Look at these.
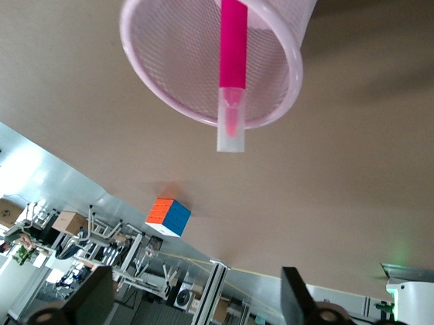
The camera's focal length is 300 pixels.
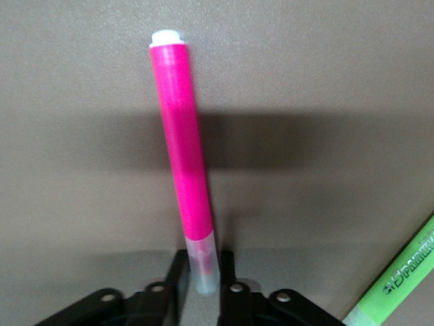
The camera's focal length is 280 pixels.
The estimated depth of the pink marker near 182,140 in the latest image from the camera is 12.6 cm.
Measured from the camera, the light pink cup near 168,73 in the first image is 17.6 cm away.
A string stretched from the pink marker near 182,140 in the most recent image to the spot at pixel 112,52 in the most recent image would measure 5.0 cm.
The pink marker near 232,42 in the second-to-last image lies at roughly 15.2 cm from the camera.
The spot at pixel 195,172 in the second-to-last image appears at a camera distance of 47.1 cm.
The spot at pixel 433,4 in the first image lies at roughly 16.8 cm from the camera.
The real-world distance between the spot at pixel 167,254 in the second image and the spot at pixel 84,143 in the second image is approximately 7.4 cm.
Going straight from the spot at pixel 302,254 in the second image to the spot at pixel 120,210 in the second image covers 10.4 cm.
